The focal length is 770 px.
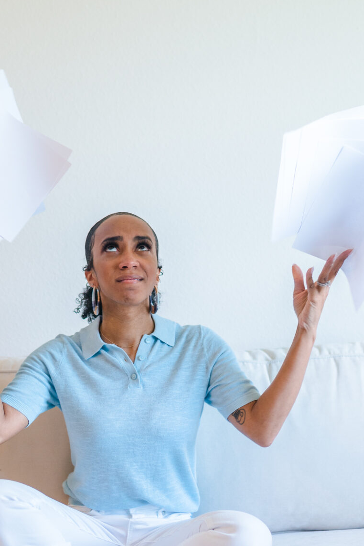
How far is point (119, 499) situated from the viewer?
161 cm

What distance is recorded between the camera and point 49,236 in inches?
87.2

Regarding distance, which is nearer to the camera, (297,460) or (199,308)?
(297,460)

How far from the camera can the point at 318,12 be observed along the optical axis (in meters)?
2.32

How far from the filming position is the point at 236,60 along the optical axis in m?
2.29

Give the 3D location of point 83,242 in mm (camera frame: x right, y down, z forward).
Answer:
(-283, -85, 2215)

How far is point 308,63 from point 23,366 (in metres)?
1.23

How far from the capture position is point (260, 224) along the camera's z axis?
2.26m

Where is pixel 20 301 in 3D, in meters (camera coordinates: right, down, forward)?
(-0.47, 0.08, 2.21)

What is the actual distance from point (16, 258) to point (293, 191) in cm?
96

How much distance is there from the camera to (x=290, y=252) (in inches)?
89.0

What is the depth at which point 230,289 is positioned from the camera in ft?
7.36

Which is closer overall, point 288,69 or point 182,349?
point 182,349

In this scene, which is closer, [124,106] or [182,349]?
[182,349]

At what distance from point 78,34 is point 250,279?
859 millimetres

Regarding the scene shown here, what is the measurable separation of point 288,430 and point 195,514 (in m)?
0.30

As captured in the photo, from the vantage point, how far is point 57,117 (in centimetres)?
225

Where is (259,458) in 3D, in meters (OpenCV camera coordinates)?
(0.19, 0.44, 1.81)

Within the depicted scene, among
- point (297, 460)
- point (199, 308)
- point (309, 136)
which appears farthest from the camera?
point (199, 308)

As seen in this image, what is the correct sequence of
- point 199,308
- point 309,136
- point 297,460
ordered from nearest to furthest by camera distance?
point 309,136, point 297,460, point 199,308

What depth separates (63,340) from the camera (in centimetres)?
178

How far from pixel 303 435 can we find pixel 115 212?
80cm

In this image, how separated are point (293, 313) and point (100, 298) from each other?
0.63m
